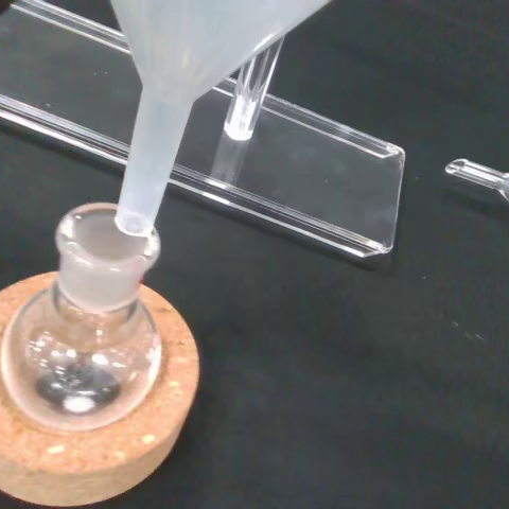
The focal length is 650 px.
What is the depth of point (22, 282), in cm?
22.6
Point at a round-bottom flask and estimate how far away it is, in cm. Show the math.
Pixel: (83, 350)
Opposite edges: (37, 294), (161, 358)
Span in the image = √((161 − 37)² + (358 − 294)²) = 140 px
Physical span ≈ 4.4 cm
Distance from the camera = focal length × physical span / span in the image = 650 × 4.4 / 140 = 20.4 cm
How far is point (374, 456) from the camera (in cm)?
26.3
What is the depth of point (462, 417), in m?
0.291
